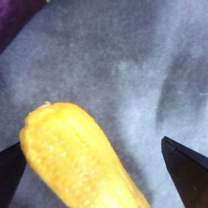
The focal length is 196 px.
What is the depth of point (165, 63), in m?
0.147
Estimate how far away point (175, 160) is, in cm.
9.7
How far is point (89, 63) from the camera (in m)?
0.137
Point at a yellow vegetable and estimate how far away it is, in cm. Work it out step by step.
Location: (80, 164)
Edges: (48, 186), (111, 146)
Size in the image = sqrt((111 - 48)**2 + (186 - 146)**2) = 75 px
Real size ~ 4.3 cm
Distance from the camera = focal length * real size / size in the image = 196 * 4.3 / 75 = 11.2 cm
